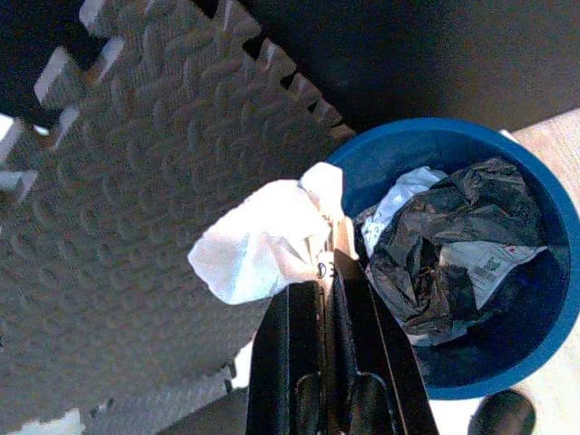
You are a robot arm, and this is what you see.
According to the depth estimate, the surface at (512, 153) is 0.345 metres from the camera.
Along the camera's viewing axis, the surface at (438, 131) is 0.371 metres out.
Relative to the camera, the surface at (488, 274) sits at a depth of 0.404 metres.
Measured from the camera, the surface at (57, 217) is 0.259 metres away.
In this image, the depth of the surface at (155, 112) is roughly 0.242 metres.
